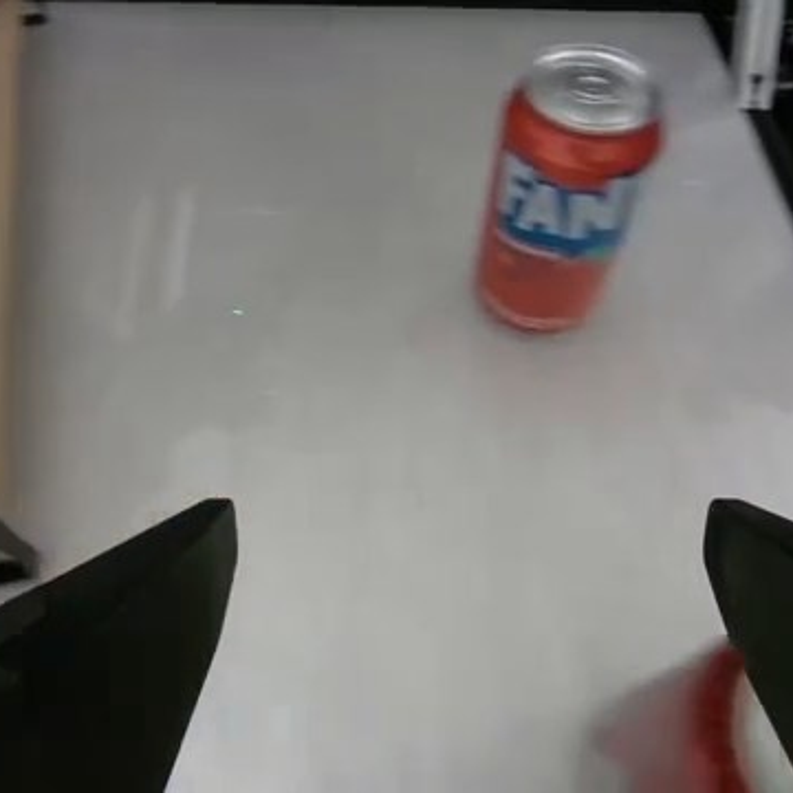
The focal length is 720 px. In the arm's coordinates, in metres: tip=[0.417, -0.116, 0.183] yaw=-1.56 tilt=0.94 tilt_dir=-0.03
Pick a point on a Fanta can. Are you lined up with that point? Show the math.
Fanta can: at (567, 190)
Going straight down, the gripper lands at: (403, 733)
Gap right in the image ≈ 0.060 m
Gap up in the image ≈ 0.176 m
Image right, in the arm's axes = (cos(yaw), sin(yaw)) = (cos(-1.56), sin(-1.56)) = (0.011, -1.000)
Image up, in the arm's axes = (-sin(yaw), cos(yaw)) = (1.000, 0.011)
Move = gap right * image right + gap up * image up = 0.060 * (0.011, -1.000) + 0.176 * (1.000, 0.011) = (0.177, -0.058) m
Goal = tip + move = (0.417, -0.116) + (0.177, -0.058) = (0.594, -0.174) m
Length of the move = sqrt(0.177^2 + (-0.058)^2) = 0.186 m
Lined up (within 0.02 m)? 0.186 >= 0.02, so no
